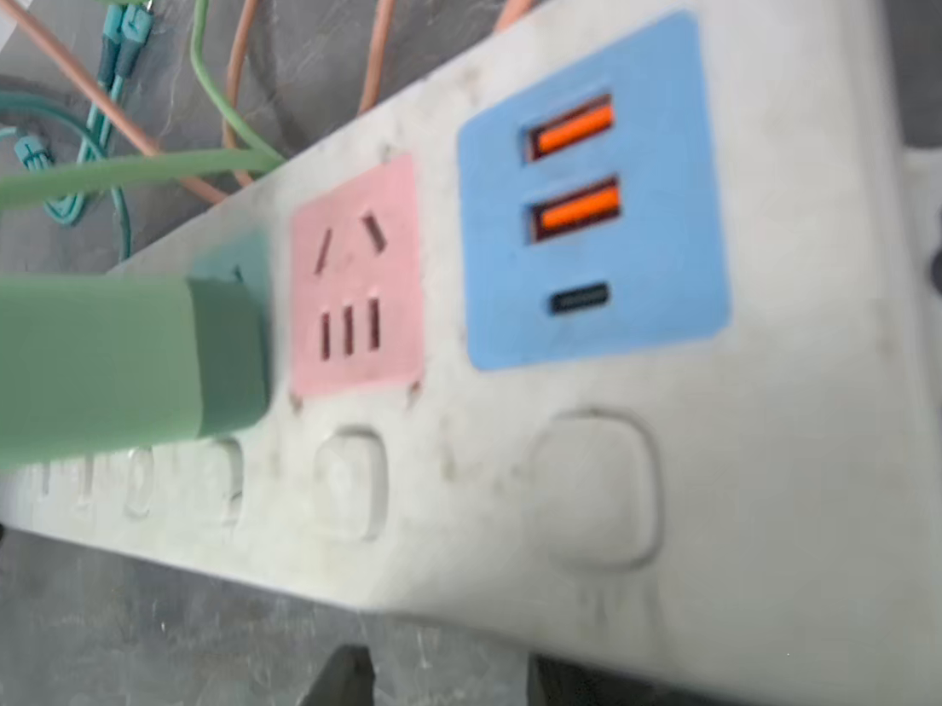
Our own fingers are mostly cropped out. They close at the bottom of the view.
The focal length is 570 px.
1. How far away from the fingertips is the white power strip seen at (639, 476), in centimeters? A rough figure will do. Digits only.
5
